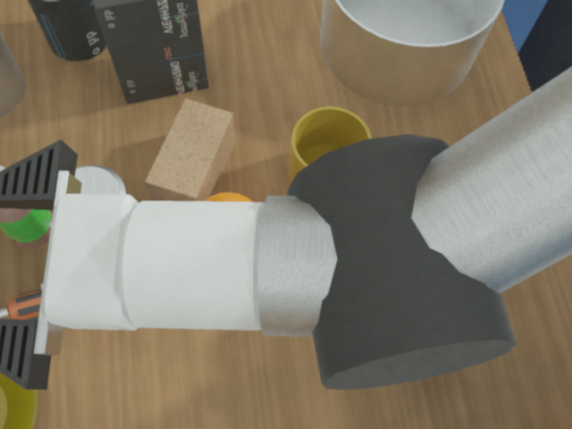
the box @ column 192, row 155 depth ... 65.7 cm
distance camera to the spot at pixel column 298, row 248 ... 31.9 cm
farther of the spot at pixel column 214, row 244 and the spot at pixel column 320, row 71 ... the spot at pixel column 320, row 71
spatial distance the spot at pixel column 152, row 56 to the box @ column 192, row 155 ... 12.2 cm
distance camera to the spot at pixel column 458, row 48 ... 67.3 cm
